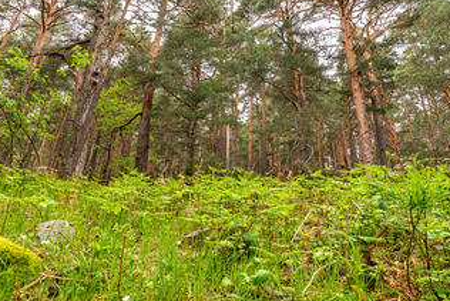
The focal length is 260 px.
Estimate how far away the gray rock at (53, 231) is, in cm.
243.9
